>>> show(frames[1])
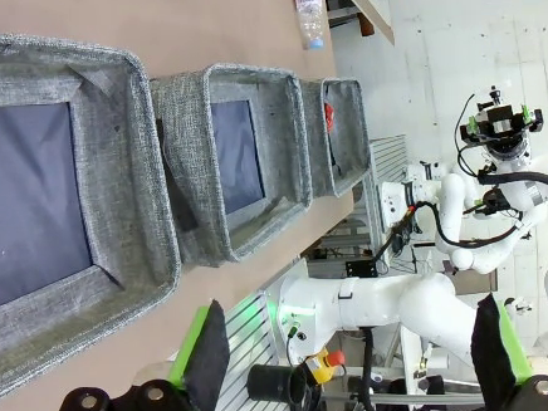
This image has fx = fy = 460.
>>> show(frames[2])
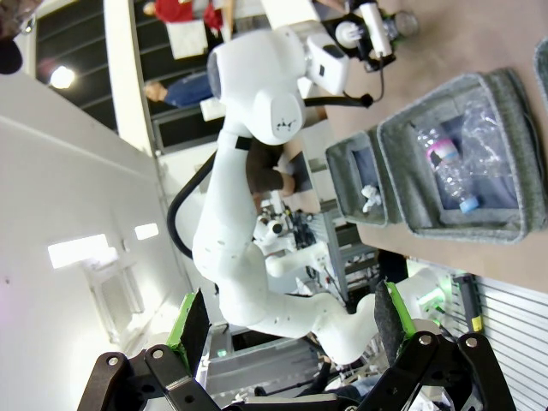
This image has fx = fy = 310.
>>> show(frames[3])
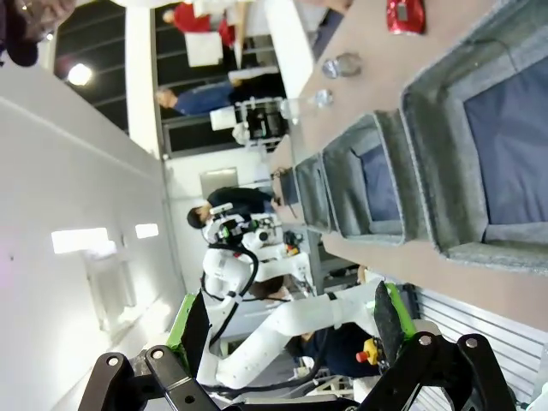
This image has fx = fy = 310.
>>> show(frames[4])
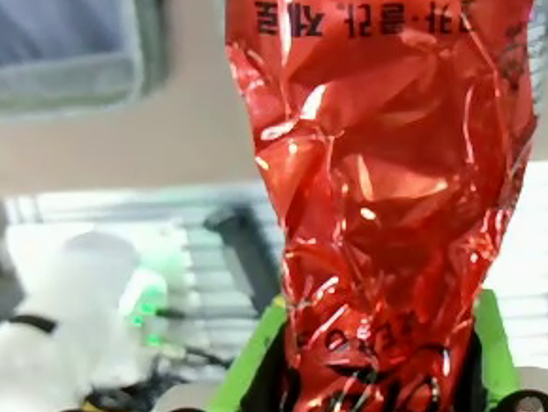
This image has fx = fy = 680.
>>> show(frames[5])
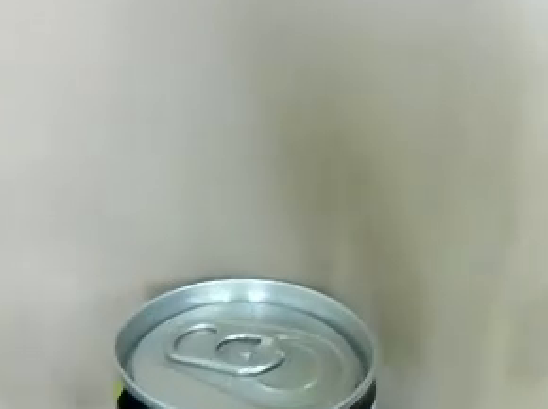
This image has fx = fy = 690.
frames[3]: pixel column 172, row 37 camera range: 604.9cm.
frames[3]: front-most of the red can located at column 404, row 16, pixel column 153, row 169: The red can located at column 404, row 16.
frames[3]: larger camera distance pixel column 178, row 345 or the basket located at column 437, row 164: The basket located at column 437, row 164.
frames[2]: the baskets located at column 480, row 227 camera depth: 40.2cm.
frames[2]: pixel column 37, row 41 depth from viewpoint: 469.7cm.
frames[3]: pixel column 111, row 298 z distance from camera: 288.7cm.
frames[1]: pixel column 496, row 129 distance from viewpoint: 73.8cm.
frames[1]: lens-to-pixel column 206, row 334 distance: 12.7cm.
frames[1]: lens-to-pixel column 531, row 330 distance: 342.3cm.
